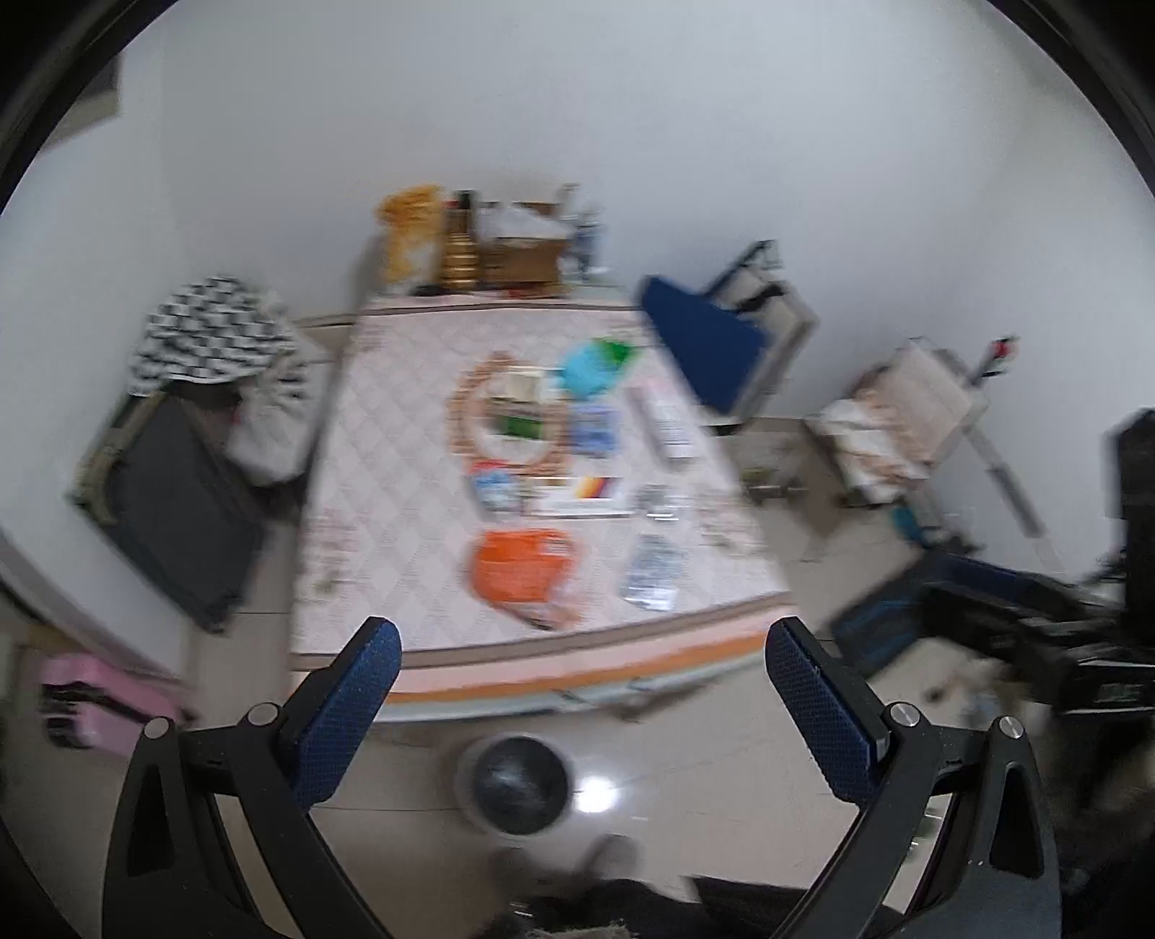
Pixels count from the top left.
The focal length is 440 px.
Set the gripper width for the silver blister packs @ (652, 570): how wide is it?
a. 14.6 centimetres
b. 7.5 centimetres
b. 7.5 centimetres
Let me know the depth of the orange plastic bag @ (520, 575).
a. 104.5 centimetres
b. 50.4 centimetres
b. 50.4 centimetres
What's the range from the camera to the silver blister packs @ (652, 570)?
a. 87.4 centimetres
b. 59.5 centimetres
b. 59.5 centimetres
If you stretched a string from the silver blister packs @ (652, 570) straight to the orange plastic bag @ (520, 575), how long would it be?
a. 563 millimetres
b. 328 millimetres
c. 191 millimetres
c. 191 millimetres
